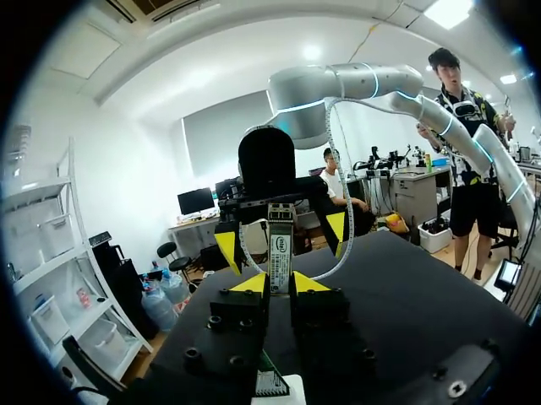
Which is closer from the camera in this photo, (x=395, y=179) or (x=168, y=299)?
(x=168, y=299)

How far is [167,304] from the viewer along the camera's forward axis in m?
1.139

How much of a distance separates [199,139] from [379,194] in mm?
2991

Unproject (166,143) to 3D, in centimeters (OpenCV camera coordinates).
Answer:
(-203.6, -113.0, 259.7)

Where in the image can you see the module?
(279, 246)

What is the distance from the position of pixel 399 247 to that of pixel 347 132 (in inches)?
108.70

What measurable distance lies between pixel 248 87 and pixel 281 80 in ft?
9.281

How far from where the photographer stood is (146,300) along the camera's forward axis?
1.015m

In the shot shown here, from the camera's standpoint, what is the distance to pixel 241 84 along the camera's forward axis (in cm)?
231.1

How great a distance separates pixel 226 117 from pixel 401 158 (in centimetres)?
271.2

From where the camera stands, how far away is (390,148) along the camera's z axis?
8.473 ft

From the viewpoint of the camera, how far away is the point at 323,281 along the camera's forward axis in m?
0.405

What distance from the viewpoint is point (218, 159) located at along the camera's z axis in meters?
2.812

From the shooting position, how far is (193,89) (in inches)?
77.76

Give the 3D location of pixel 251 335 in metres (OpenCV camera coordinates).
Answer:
(-0.012, 0.056, 0.062)

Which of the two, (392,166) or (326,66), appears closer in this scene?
(326,66)

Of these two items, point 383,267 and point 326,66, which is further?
point 383,267

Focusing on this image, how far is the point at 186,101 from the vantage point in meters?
2.213
